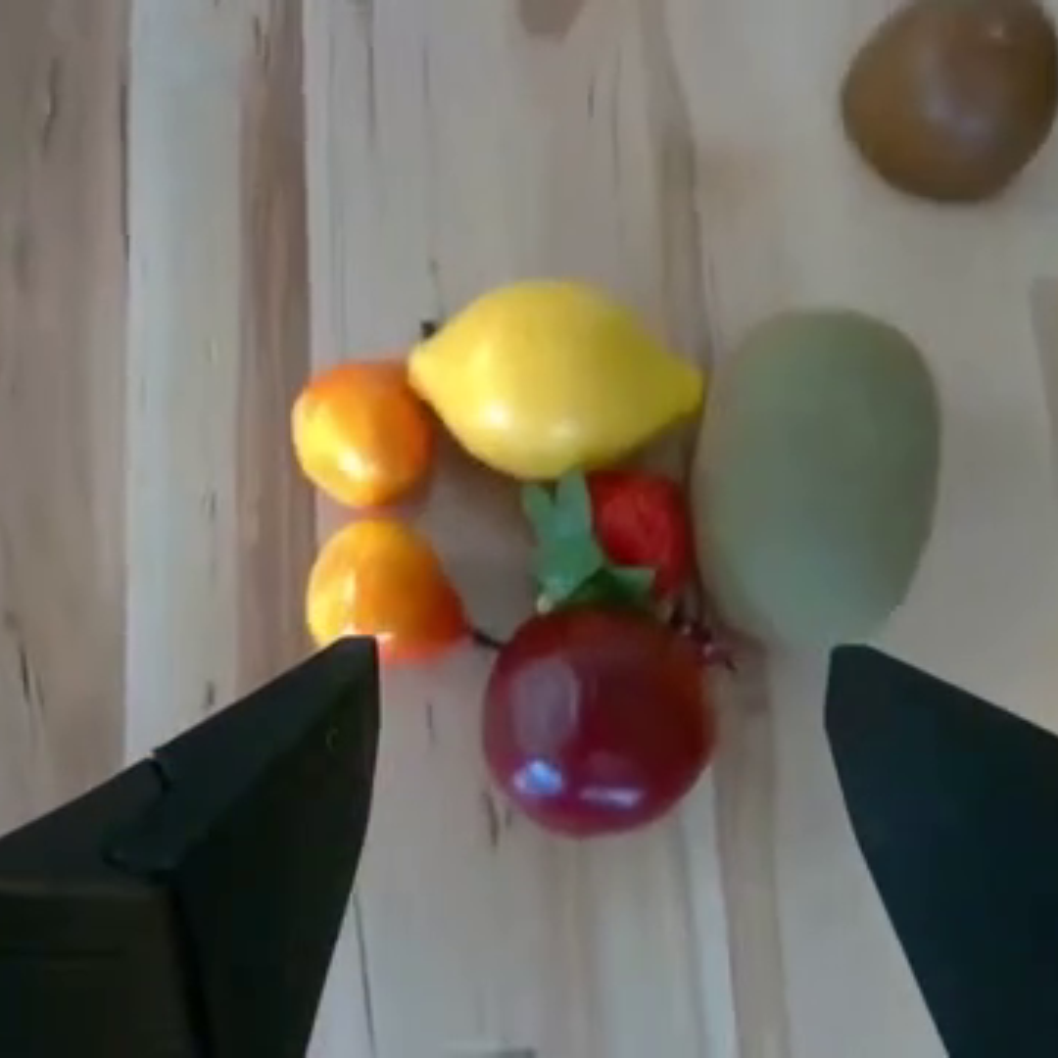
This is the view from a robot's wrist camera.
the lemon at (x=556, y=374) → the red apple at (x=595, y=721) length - 6.9 cm.
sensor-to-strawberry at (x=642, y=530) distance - 19.6 cm.
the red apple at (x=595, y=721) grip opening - 4.4 cm.
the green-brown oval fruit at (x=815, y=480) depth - 18.3 cm.
